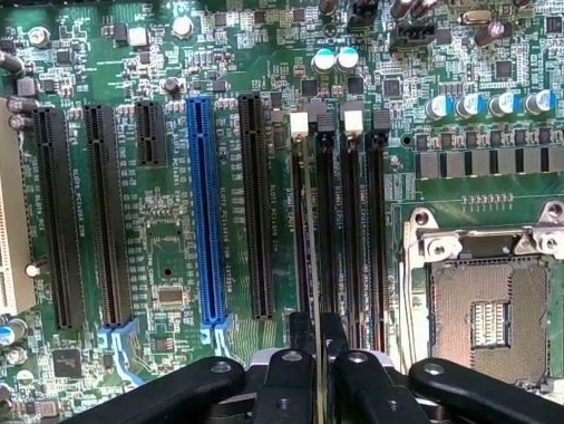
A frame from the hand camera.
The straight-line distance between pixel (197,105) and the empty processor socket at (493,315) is 15 cm.
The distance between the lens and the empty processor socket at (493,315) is 18 cm.
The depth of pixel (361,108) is 17 cm.
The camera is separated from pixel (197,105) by 17 cm.
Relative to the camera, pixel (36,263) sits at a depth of 18 cm.
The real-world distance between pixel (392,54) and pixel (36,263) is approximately 17 cm.
